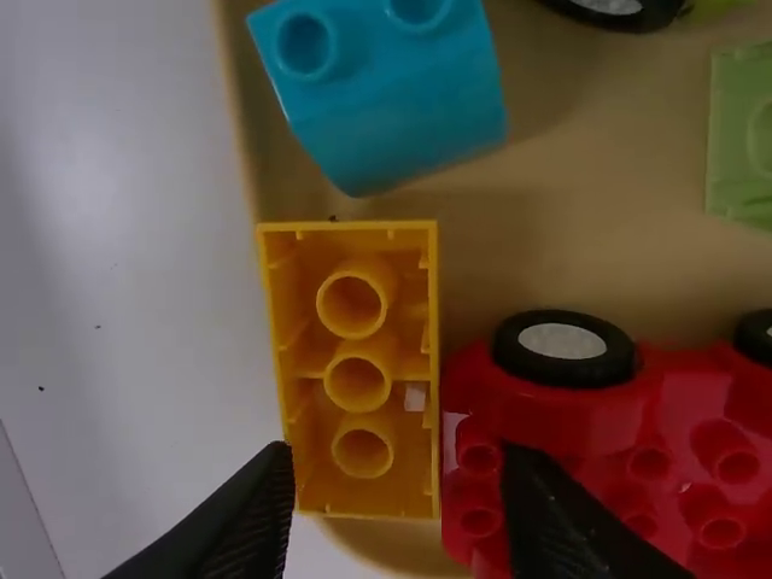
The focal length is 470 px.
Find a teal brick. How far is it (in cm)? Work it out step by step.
Pixel: (392, 91)
Edge pixels: (283, 113), (491, 35)
Apparent size = √((491 - 283)² + (113 - 35)²) = 222 px
Actual size ≈ 3.3 cm
Distance from the camera = focal length × actual size / apparent size = 470 × 3.3 / 222 = 7.0 cm
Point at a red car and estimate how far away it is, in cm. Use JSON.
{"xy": [627, 416], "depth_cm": 7.8}
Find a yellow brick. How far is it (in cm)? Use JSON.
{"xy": [360, 303], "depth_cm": 8.9}
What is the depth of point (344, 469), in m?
0.09
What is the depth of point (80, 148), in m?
0.11
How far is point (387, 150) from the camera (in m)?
0.08
